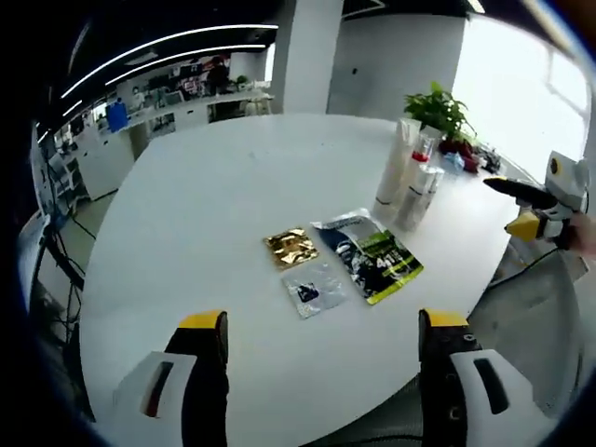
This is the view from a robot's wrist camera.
The camera sees the spot at 187,257 at a depth of 9.6 in.
The spot at 381,239 is at a depth of 12.3 in.
From the viewpoint of this photo, the spot at 343,243 is 11.8 in away.
